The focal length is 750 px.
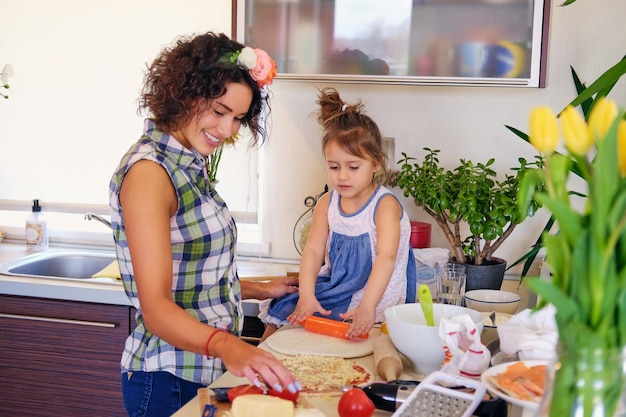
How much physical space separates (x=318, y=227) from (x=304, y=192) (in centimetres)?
55

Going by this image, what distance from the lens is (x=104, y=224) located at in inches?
112

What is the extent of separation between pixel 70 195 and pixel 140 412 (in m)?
1.62

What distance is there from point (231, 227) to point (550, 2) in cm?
122

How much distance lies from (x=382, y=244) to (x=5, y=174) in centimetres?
177

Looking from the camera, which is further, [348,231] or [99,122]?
[99,122]

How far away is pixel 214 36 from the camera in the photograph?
1636 millimetres

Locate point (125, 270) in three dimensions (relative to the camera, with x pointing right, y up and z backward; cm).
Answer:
(-38, -13, -154)

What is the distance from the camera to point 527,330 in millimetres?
1376

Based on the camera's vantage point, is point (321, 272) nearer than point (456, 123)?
Yes

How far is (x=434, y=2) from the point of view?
2314mm

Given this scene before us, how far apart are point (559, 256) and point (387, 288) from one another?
1300mm

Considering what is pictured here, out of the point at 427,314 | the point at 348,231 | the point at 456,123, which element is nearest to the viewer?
the point at 427,314

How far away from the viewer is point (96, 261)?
2.77 m

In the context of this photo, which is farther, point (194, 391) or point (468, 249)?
point (468, 249)

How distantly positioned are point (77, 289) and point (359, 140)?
98 centimetres

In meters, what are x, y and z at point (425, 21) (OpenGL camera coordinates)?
(0.35, 0.58, -2.34)

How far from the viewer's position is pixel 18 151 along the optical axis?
301cm

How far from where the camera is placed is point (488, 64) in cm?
231

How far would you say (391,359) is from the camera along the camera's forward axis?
1.45 m

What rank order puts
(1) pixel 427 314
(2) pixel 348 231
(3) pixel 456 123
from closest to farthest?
1. (1) pixel 427 314
2. (2) pixel 348 231
3. (3) pixel 456 123

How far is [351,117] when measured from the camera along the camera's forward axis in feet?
6.84

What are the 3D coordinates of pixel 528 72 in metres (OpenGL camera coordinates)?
(0.65, 0.41, -2.27)
